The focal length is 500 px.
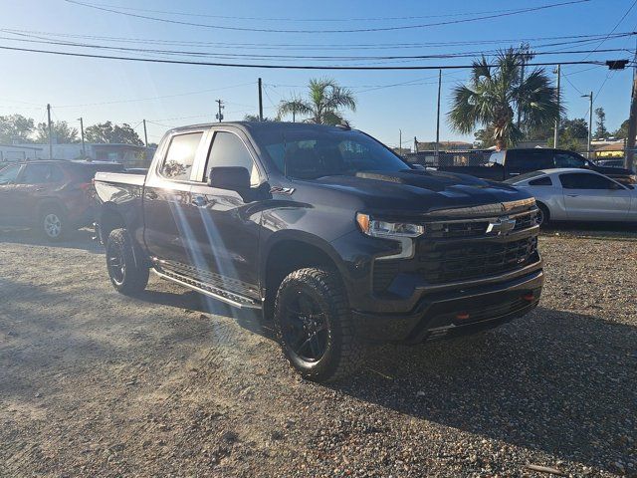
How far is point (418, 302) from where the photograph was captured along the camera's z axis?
308 centimetres

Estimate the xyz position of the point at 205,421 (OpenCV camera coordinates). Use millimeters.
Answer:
(-720, 1164, 3217)

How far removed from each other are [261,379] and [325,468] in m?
1.20

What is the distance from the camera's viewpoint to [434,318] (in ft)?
10.3

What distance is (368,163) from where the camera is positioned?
4.60 m

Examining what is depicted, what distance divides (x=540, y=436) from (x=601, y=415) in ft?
1.68

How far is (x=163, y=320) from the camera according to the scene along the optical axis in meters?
5.27

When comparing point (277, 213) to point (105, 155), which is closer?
point (277, 213)

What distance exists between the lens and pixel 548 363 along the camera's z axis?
3.94m

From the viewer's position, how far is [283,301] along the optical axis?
3740mm

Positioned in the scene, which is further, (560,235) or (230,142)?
(560,235)

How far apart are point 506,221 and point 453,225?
0.48 meters

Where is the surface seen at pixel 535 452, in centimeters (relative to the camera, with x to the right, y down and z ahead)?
(121, 118, 280)

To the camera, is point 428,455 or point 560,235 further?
point 560,235

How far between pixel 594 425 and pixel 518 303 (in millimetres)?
877

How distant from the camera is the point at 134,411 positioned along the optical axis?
3363 millimetres

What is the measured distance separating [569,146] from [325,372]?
48.2m

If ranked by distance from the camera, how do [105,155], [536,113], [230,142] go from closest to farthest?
[230,142] < [536,113] < [105,155]

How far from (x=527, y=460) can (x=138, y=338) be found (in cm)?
348

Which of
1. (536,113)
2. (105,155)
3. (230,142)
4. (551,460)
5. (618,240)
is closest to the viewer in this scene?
(551,460)

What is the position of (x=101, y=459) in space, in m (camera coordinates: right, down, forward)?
(-1.22, 1.24, 2.83)

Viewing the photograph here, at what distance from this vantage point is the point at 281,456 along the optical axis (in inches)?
112

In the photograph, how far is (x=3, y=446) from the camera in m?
2.98
